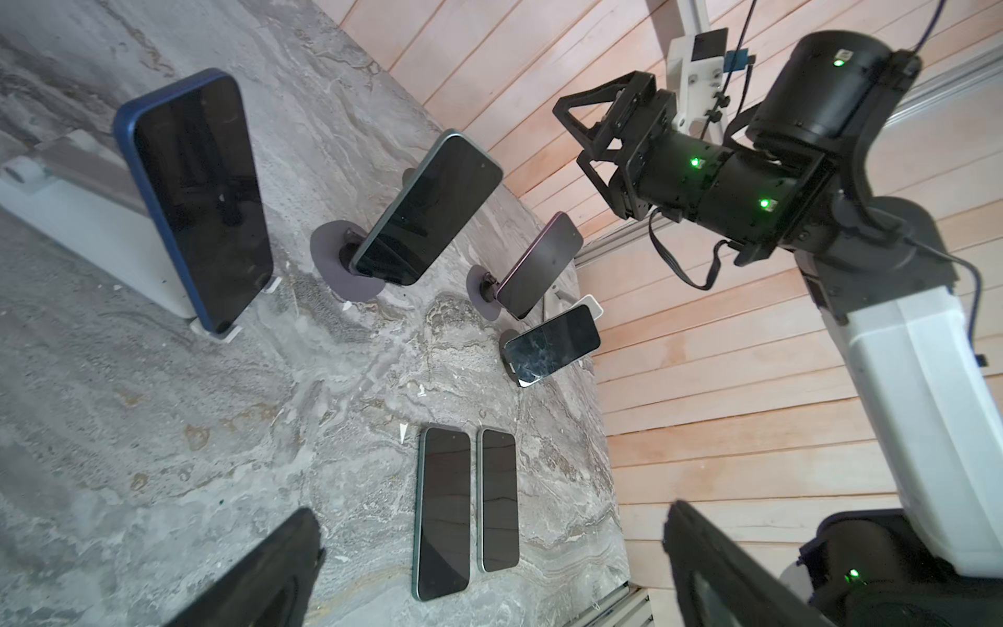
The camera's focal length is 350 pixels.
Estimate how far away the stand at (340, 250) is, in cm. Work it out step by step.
True span ≈ 8.3 cm
Opposite edges: (330, 222), (360, 301)
Span in the image = sqrt((360 - 330)^2 + (301 - 222)^2) = 85 px
Distance from the camera = focal length * true span / span in the image = 350 * 8.3 / 85 = 34.2 cm
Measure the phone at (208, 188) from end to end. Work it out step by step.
True span ≈ 14.3 cm
Opposite edges: (166, 86), (253, 297)
Span in the image = sqrt((253 - 166)^2 + (297 - 86)^2) = 228 px
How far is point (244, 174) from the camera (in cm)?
22.0
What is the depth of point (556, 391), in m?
0.646
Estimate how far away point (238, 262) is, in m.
0.243
